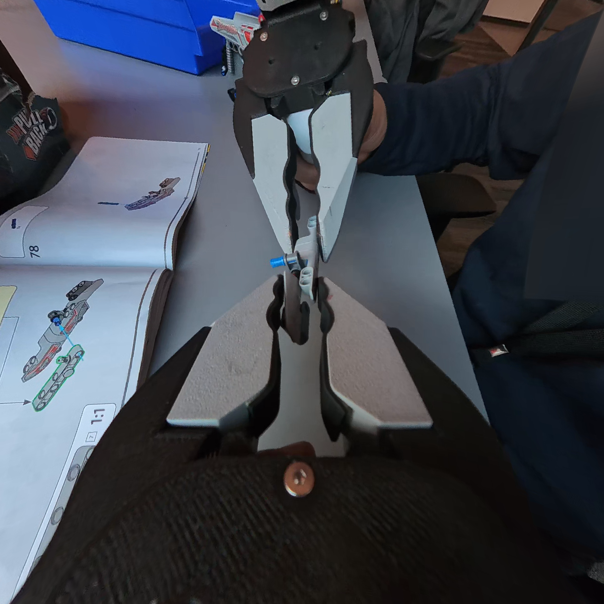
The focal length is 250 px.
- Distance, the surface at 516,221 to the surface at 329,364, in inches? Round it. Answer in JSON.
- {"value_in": 11}
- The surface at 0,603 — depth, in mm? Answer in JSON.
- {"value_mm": 104}
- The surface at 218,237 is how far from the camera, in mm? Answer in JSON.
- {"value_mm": 230}
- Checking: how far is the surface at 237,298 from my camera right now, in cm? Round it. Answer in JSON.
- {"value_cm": 20}
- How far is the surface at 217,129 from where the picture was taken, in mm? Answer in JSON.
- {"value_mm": 322}
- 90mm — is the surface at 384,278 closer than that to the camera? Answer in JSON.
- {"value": false}
